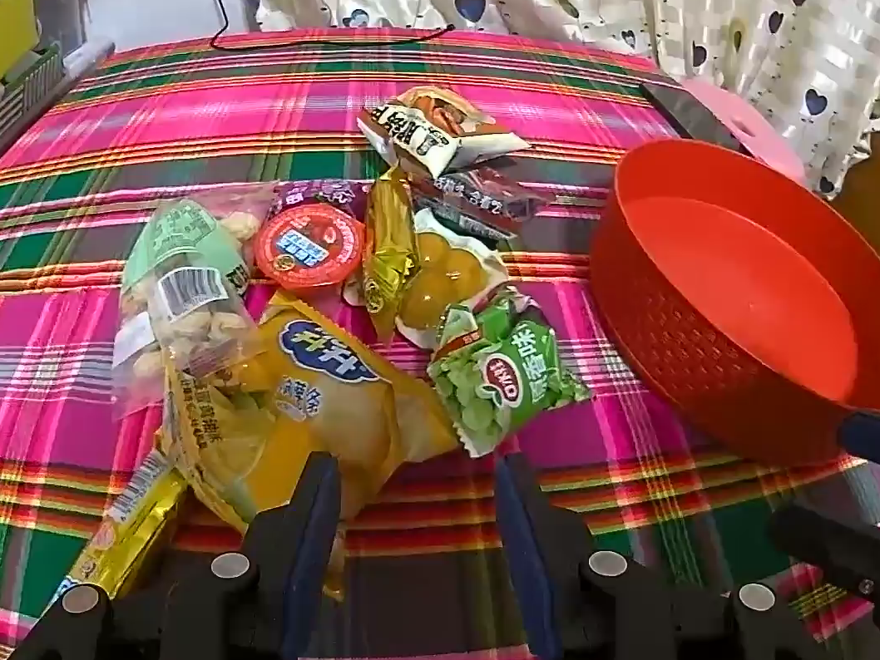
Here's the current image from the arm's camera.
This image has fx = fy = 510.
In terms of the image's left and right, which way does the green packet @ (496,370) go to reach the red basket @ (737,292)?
right
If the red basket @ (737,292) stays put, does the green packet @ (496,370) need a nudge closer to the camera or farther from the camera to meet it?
farther
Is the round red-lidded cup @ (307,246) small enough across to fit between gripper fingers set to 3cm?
No
